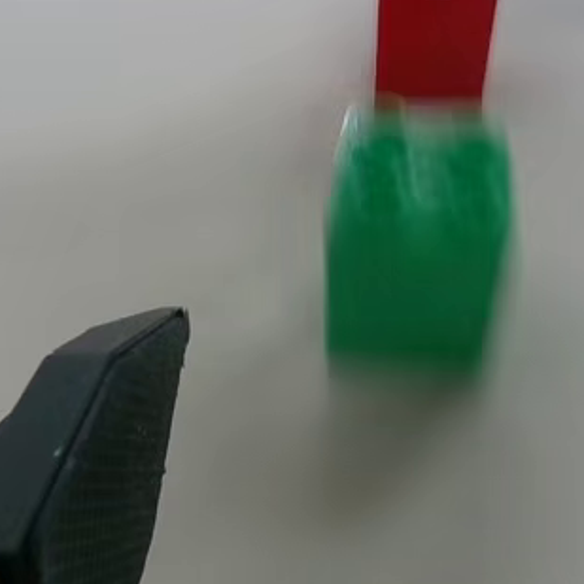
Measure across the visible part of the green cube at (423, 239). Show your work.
True span ≈ 3.3 cm
Opposite edges: (328, 235), (508, 243)
Span in pixels = √((508 − 328)² + (243 − 235)²) = 180 px
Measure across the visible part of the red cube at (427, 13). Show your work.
True span ≈ 3.3 cm
Opposite edges: (376, 12), (493, 16)
Span in pixels = √((493 − 376)² + (16 − 12)²) = 117 px
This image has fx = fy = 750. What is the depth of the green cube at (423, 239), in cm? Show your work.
Depth = focal length × true span ÷ span in pixels = 750 × 3.3 ÷ 180 = 13.8 cm
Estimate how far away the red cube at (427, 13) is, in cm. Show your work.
Depth = focal length × true span ÷ span in pixels = 750 × 3.3 ÷ 117 = 21.2 cm
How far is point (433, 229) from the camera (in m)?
0.138
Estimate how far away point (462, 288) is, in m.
0.145
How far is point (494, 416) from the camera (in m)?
0.153
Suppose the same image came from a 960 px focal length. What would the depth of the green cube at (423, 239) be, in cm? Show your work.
Depth = focal length × true span ÷ span in pixels = 960 × 3.3 ÷ 180 = 17.6 cm
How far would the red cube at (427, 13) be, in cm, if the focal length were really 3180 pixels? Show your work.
Depth = focal length × true span ÷ span in pixels = 3180 × 3.3 ÷ 117 = 89.7 cm
